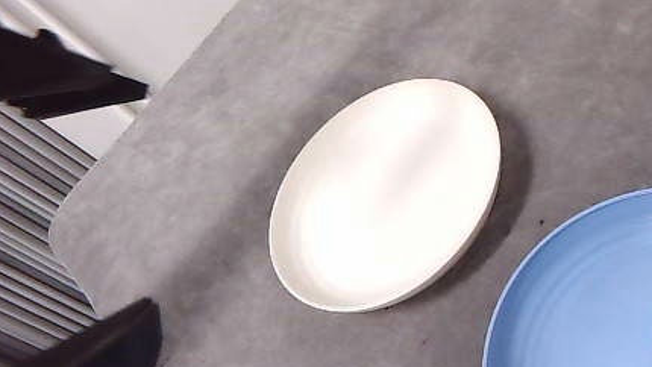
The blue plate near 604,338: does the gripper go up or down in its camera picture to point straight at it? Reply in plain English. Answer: Shift down, then it points at the blue plate near 604,338.
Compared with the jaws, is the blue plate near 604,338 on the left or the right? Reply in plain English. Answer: Right, as far as I can tell.
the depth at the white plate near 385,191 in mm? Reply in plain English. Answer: The white plate near 385,191 sits about 531 millimetres away.
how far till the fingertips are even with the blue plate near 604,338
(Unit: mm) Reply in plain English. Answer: Something like 208 millimetres.
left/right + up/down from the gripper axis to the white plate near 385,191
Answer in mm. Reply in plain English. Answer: To center the white plate near 385,191 on the tool axis, the gripper moves 20 millimetres left and 147 millimetres down.
